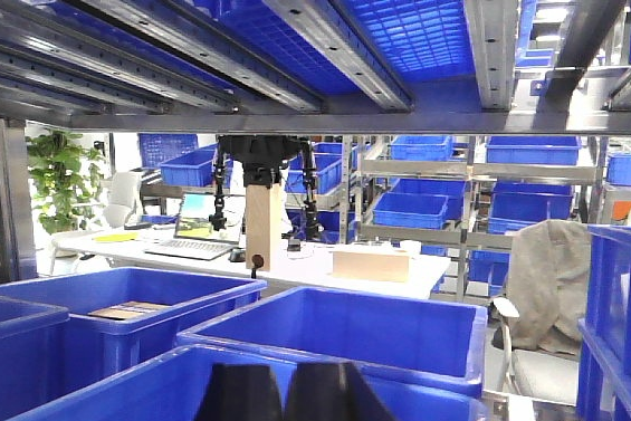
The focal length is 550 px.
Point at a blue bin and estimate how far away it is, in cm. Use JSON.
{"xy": [384, 334], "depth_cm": 97.9}
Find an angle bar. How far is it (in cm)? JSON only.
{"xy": [315, 19], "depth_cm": 45.0}
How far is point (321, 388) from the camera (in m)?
0.104
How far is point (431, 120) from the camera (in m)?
0.836
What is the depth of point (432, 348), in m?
1.038
